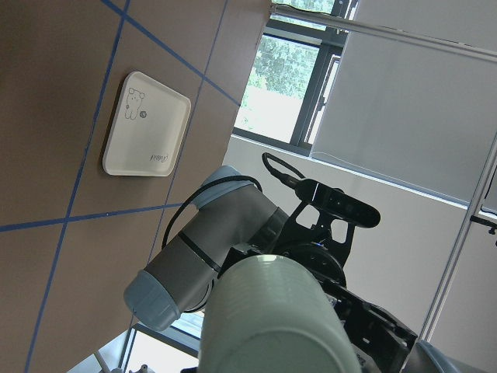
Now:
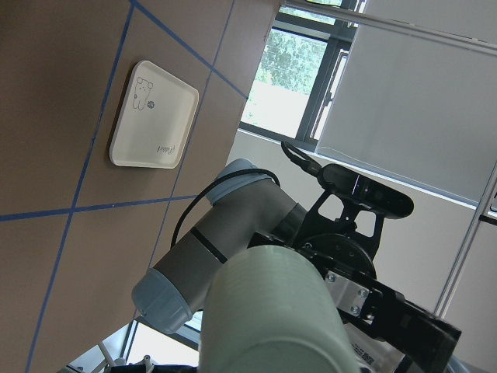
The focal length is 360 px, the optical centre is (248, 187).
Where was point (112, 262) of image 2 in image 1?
[108, 270]
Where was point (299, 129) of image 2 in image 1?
[293, 134]
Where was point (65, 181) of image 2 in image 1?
[59, 191]
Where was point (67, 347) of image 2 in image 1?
[63, 356]
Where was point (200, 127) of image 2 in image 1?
[193, 135]
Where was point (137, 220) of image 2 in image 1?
[132, 228]
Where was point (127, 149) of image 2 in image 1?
[120, 158]
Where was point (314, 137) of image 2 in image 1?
[308, 141]
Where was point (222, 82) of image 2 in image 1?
[214, 90]
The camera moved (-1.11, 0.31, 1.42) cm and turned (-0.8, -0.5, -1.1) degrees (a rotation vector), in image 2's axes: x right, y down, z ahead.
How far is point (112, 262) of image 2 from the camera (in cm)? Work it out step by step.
In image 1: (108, 270)
Lens distortion: small
Corrected for the turn = (108, 270) rotated by (0.8, 0.5, 1.1) degrees = (111, 262)
Shift in x = 111 − 112 = -1 px, too small to triangulate
Depth ≈ 88.5 cm
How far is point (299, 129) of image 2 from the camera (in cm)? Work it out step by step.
In image 1: (293, 134)
Lens distortion: small
Corrected for the turn = (293, 134) rotated by (0.8, 0.5, 1.1) degrees = (297, 130)
Shift in x = 297 − 299 = -2 px, too small to triangulate
Depth ≈ 271.7 cm
